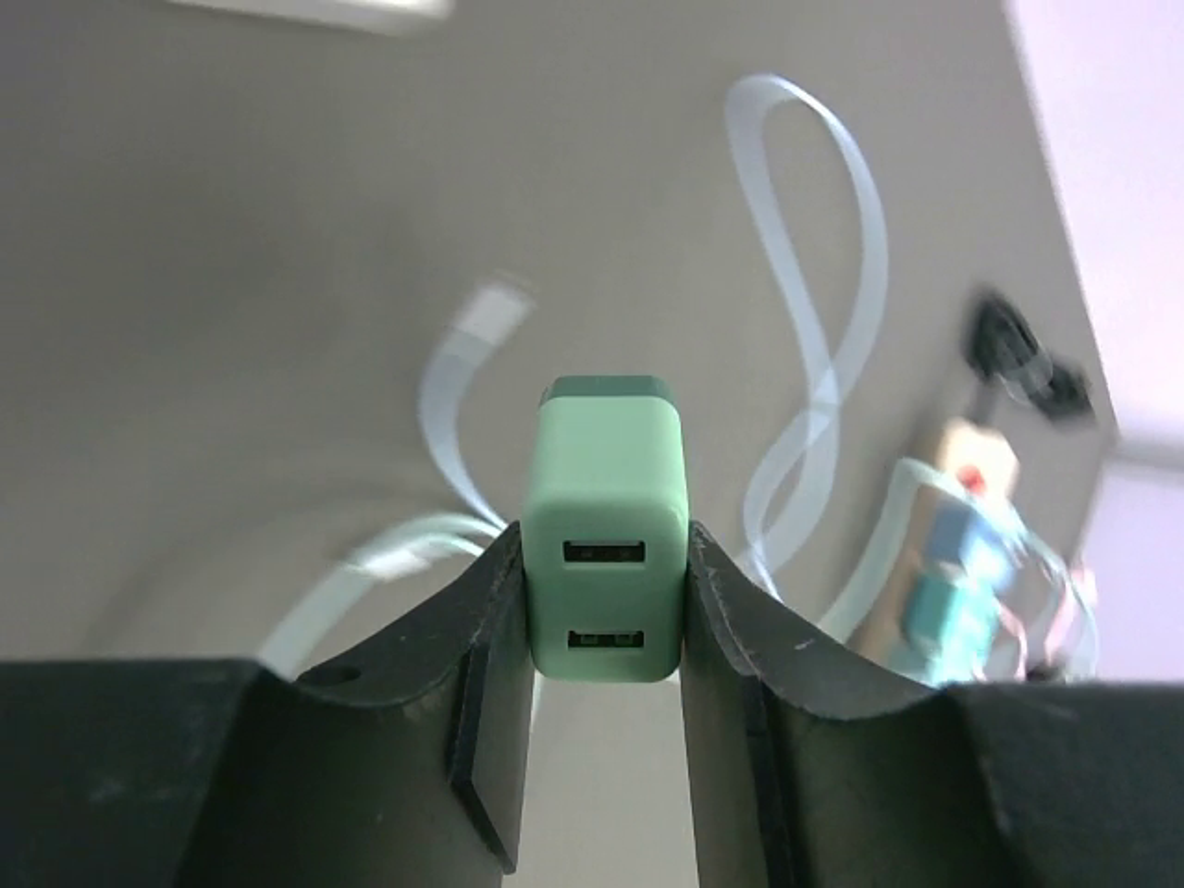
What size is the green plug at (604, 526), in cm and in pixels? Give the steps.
Actual size ≈ 5.4 cm
Edge pixels: (604, 376), (604, 681)
Size in pixels = 681 − 376 = 305 px
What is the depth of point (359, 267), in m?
0.19
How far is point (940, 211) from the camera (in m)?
0.42
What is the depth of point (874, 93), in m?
0.35
